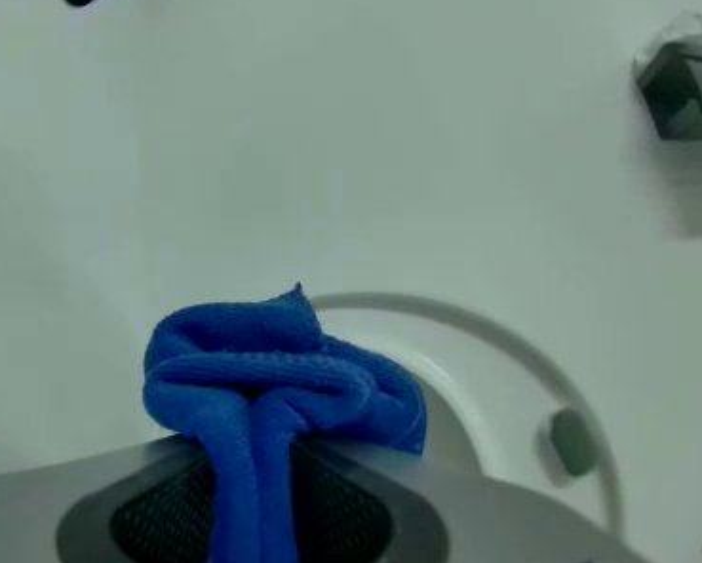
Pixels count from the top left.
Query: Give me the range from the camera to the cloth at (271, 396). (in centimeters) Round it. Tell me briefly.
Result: Roughly 9 cm.
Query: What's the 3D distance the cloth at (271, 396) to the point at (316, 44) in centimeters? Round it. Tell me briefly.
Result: Looks like 63 cm.
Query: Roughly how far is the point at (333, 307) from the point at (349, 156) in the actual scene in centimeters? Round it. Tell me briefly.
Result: I get 34 cm.
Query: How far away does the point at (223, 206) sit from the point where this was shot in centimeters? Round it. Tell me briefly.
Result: 52 cm from the camera.
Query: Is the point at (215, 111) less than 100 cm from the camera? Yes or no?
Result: Yes
